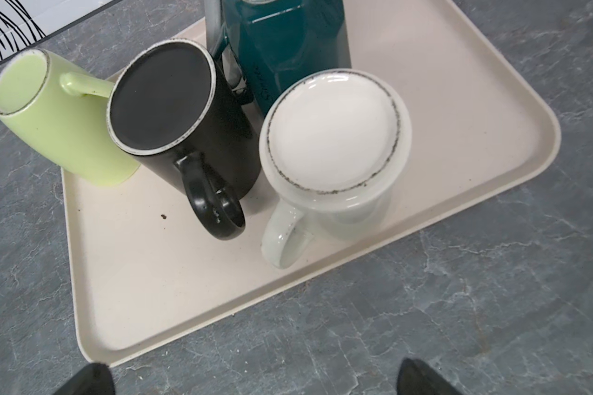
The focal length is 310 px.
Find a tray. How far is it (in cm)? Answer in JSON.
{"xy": [159, 278], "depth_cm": 26.7}
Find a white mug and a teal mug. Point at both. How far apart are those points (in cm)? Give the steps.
White mug: at (336, 133), depth ≈ 16.7 cm
Teal mug: at (283, 5), depth ≈ 16.6 cm
Offset in the image plane ≈ 7.0 cm
Depth offset = 16.7 − 16.6 = 0.1 cm
Total distance = √(offset in the image plane² + depth offset²) = √(7.0² + 0.1²) = 7.0 cm
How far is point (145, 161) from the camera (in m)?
0.19
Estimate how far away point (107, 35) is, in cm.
39.3
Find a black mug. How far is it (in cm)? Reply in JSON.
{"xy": [175, 115], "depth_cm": 18.7}
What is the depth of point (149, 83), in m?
0.20
